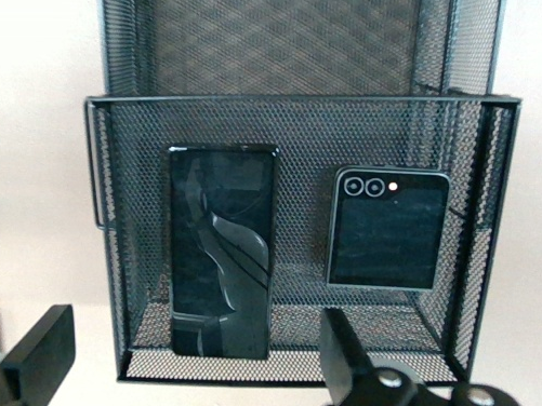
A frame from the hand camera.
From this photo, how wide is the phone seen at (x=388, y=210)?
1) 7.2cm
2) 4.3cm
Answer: 1
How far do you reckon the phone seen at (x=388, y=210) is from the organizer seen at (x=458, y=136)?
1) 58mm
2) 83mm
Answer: 2
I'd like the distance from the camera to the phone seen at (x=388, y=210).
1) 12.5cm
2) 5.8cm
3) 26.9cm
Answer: 3
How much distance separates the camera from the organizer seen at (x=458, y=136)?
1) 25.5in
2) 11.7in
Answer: 2
